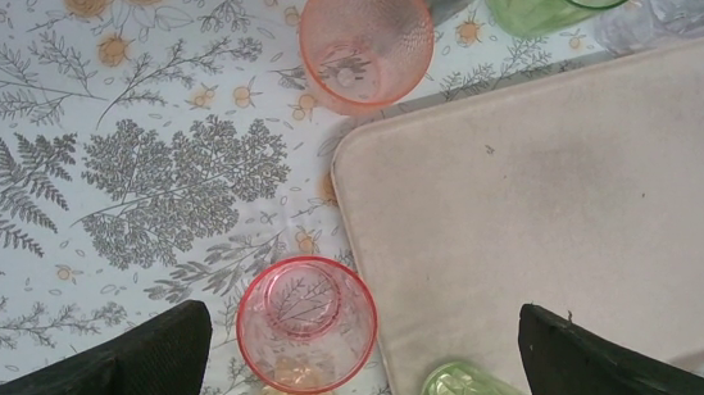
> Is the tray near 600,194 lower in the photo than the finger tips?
No.
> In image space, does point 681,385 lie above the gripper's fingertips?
No.
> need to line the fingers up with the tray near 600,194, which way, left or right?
It's right for the tray near 600,194.
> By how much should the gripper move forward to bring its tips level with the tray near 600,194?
Around 8.7 in forward.
